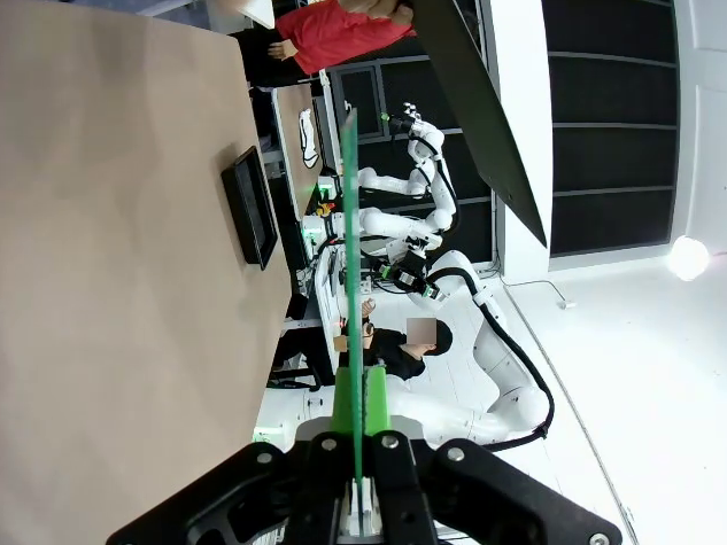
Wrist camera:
Relative to the camera, is the point at (264, 287) farther off than the point at (478, 267)? Return a boolean.
false
If I'm looking through this camera, how far away is the point at (156, 226)? Give it in meters.
0.39
Could you estimate how far the point at (139, 217) is from the camera? Give it in meters.
0.36
What's the range from the camera to the point at (562, 94)? Give it in meters.
4.21
What distance is the point at (525, 55) from the camera at? Give it in meters.
3.92
